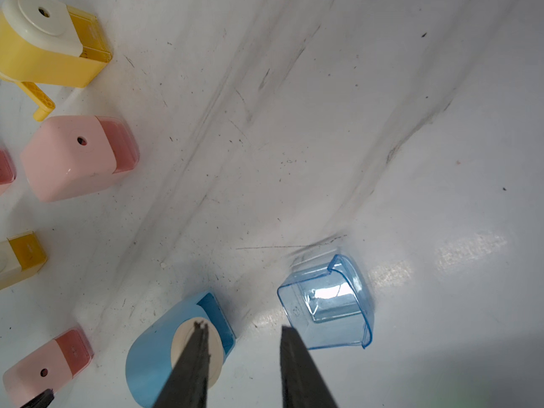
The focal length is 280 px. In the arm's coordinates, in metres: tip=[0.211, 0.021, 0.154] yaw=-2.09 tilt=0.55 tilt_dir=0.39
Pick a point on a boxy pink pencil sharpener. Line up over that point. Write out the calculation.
Boxy pink pencil sharpener: pixel (52, 366)
Going straight down, the gripper lands at: (327, 228)
Offset right in the picture ~ -0.326 m
Offset up in the picture ~ -0.201 m
Picture right, in the arm's axes = (cos(yaw), sin(yaw)) = (cos(-2.09), sin(-2.09)) = (-0.496, -0.868)
Picture up, in the arm's axes = (-sin(yaw), cos(yaw)) = (0.868, -0.496)
Move = offset right * picture right + offset up * picture up = -0.326 * (-0.496, -0.868) + (-0.201) * (0.868, -0.496) = (-0.013, 0.383) m
Target = tip + move = (0.211, 0.021) + (-0.013, 0.383) = (0.198, 0.404) m
Distance to move = sqrt((-0.013)**2 + 0.383**2) = 0.383 m
Already lined up (within 0.02 m)? 0.383 >= 0.02, so no
